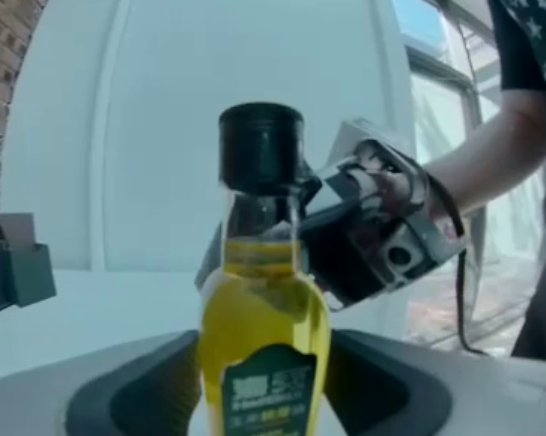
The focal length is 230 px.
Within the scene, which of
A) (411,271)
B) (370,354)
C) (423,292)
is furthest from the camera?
(423,292)

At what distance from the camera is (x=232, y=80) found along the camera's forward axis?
0.58 m

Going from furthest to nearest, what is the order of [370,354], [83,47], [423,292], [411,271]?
[423,292]
[83,47]
[411,271]
[370,354]

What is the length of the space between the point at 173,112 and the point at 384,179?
574 mm

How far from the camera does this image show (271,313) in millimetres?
72

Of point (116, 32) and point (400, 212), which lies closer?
point (400, 212)

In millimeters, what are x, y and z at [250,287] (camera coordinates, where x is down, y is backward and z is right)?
(24, -75, -7)

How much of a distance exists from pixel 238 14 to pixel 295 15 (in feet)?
0.62

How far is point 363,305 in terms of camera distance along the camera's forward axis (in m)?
0.65

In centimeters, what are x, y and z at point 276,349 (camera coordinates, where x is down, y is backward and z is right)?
(4.4, -7.0, 0.2)

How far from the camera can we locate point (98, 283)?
480 millimetres

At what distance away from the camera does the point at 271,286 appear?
0.249 ft

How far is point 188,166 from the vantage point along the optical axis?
56.2cm

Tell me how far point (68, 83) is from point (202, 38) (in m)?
0.42

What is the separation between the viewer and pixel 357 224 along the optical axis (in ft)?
0.58

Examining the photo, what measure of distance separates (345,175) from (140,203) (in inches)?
21.45

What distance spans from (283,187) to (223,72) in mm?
660

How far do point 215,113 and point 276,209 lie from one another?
0.60 meters

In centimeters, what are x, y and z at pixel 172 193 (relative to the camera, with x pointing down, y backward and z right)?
(-6.6, -55.3, -26.1)

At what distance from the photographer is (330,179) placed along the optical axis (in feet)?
0.49

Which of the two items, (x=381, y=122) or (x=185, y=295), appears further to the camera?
(x=381, y=122)

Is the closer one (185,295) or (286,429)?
(286,429)

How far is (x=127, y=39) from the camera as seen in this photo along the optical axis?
0.49 metres
